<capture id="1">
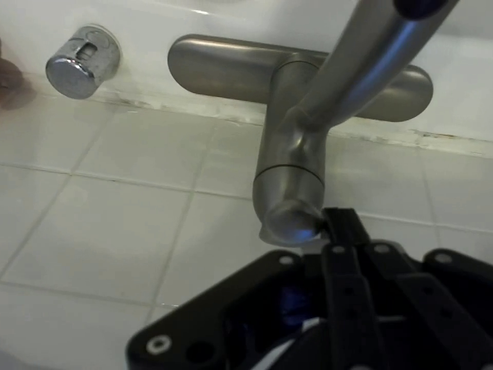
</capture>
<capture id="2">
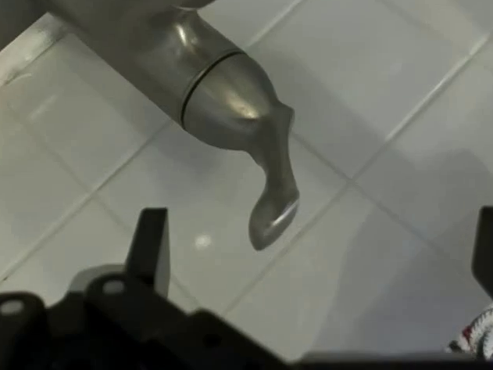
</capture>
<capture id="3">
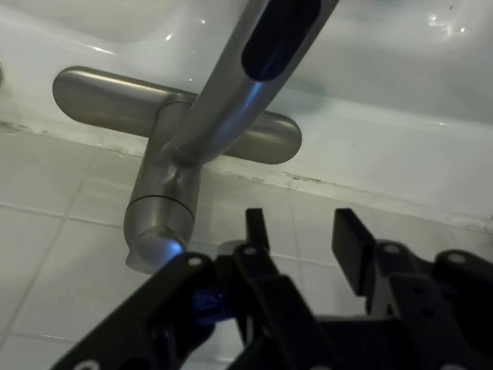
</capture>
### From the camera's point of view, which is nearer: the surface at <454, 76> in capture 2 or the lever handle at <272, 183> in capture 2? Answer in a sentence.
Between the surface at <454, 76> in capture 2 and the lever handle at <272, 183> in capture 2, the one more in the foreground is the lever handle at <272, 183> in capture 2.

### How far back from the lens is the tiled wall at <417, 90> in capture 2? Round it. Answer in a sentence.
The distance between the camera and the tiled wall at <417, 90> in capture 2 comes out to 35 centimetres.

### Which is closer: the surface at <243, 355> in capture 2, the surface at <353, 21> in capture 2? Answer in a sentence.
Looking at the surface at <243, 355> in capture 2 and the surface at <353, 21> in capture 2, the camera sits closer to the surface at <243, 355> in capture 2.

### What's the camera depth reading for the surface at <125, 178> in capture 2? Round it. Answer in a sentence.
The surface at <125, 178> in capture 2 has a depth from the camera of 36 centimetres.

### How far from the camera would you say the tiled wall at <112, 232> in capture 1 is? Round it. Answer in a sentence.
Along the camera's viewing axis, the tiled wall at <112, 232> in capture 1 is 32 centimetres out.

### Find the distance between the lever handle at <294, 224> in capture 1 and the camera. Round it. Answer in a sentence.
As far as I can tell, the lever handle at <294, 224> in capture 1 is 23 centimetres from the camera.

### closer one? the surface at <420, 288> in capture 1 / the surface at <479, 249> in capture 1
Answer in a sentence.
The nearer to the camera, of the surface at <420, 288> in capture 1 and the surface at <479, 249> in capture 1, is the surface at <420, 288> in capture 1.

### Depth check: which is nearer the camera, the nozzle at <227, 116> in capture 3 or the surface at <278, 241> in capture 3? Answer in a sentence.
Of the two, the nozzle at <227, 116> in capture 3 and the surface at <278, 241> in capture 3, the one nearest the camera is the nozzle at <227, 116> in capture 3.

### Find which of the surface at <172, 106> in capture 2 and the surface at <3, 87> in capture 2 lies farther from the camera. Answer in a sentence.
As for the surface at <172, 106> in capture 2 and the surface at <3, 87> in capture 2, the farther away is the surface at <3, 87> in capture 2.

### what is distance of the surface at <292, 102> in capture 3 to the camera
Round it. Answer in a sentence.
From where the picture was taken, the surface at <292, 102> in capture 3 is about 39 centimetres away.

